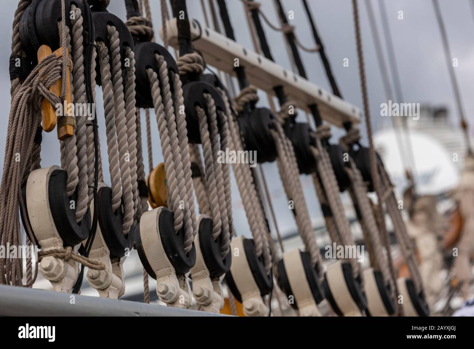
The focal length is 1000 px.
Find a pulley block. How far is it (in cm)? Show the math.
Location: (104, 36)
Edge pixels: (101, 84), (108, 12)
Span in pixels = sqrt((108 - 101)^2 + (84 - 12)^2) = 72 px
True span: about 17.9 cm
Distance = focal length * true span / span in pixels = 1000 * 17.9 / 72 = 248.6 cm
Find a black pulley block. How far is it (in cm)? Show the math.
Location: (63, 210)
Edge pixels: (50, 176), (81, 241)
Span in pixels = sqrt((81 - 50)^2 + (241 - 176)^2) = 72 px
True span: about 15.4 cm
Distance = focal length * true span / span in pixels = 1000 * 15.4 / 72 = 213.9 cm
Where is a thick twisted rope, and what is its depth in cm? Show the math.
Location: (80, 118)
Edge pixels: (72, 4), (80, 220)
Span in pixels = sqrt((80 - 72)^2 + (220 - 4)^2) = 216 px
True span: about 48.6 cm
Distance = focal length * true span / span in pixels = 1000 * 48.6 / 216 = 225.0 cm
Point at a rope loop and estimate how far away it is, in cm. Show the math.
Location: (71, 256)
Edge pixels: (40, 251), (104, 265)
Span in pixels = sqrt((104 - 40)^2 + (265 - 251)^2) = 66 px
True span: about 13.9 cm
Distance = focal length * true span / span in pixels = 1000 * 13.9 / 66 = 210.6 cm
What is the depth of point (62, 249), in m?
2.099
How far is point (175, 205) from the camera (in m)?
2.449
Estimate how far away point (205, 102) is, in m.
2.876
